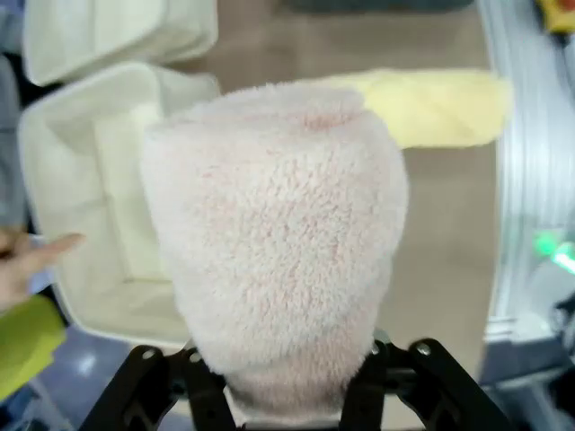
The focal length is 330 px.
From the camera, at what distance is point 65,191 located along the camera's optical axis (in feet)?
1.162

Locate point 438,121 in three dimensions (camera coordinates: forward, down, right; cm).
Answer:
(26.9, -9.1, 14.0)

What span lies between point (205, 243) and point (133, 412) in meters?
0.056

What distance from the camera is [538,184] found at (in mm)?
442

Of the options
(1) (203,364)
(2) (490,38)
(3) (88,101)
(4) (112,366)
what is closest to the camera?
(1) (203,364)

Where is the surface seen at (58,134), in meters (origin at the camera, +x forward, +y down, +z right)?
(0.335, -0.110, -0.292)

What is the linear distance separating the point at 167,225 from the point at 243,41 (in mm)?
341

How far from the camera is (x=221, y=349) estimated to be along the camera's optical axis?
0.087 meters

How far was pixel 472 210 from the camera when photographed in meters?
0.347

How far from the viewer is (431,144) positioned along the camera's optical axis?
0.289m

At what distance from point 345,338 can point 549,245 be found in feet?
1.946

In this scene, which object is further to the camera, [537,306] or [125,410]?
[537,306]

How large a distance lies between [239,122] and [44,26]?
425 mm

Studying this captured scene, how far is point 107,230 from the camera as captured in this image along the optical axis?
427 mm

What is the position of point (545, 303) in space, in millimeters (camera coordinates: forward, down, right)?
(436, 149, 461)

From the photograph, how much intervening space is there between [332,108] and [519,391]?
2270 millimetres

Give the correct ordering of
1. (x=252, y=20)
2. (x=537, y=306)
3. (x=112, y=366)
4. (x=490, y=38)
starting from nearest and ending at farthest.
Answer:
(x=252, y=20) → (x=490, y=38) → (x=537, y=306) → (x=112, y=366)

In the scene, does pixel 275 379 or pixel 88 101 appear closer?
pixel 275 379

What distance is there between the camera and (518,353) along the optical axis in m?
1.407

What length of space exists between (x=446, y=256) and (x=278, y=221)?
14.16 inches

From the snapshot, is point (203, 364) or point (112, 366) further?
point (112, 366)

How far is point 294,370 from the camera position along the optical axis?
87 millimetres

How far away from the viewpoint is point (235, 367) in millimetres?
88
